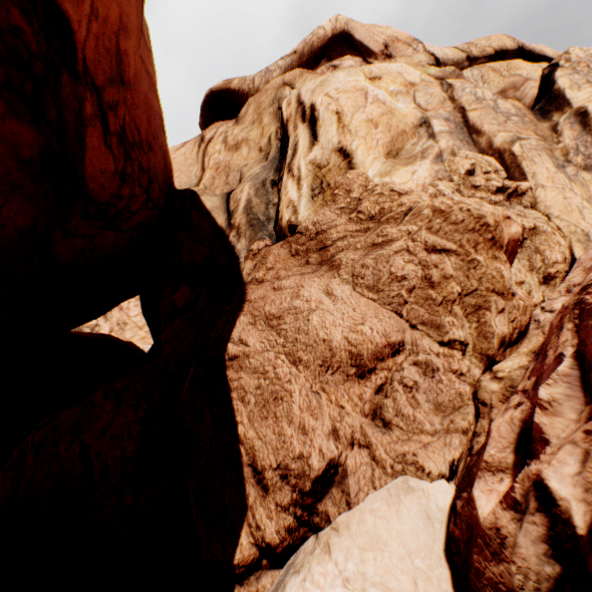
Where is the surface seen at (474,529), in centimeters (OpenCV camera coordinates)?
(125, 163, 231)

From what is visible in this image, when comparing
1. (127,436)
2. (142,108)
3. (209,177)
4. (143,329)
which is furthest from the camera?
(143,329)

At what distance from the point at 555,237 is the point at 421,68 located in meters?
11.2

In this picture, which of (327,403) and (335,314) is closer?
(327,403)

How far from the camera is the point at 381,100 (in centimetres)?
643

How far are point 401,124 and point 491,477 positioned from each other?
625 cm

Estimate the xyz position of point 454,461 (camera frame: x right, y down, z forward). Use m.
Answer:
(1.64, 1.72, 3.39)

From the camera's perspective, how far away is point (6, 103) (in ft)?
12.0

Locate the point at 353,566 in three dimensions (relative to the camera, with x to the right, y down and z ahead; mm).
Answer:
(500, 2382, 2889)

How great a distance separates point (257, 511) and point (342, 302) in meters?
2.46

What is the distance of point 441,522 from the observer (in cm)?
304

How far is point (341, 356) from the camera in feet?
12.1

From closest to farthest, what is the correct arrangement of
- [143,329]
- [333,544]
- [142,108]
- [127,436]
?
[333,544] < [127,436] < [142,108] < [143,329]

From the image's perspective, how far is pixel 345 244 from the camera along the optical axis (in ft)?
15.2

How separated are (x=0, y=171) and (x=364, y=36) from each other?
12545 mm

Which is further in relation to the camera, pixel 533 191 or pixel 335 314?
pixel 533 191

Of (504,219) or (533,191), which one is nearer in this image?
(504,219)

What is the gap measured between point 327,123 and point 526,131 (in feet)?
13.6

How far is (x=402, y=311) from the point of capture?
3.85m

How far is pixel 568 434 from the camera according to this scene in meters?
1.95

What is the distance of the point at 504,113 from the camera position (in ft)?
23.0

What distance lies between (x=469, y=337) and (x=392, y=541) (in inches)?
86.6

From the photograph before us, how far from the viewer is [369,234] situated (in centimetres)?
450
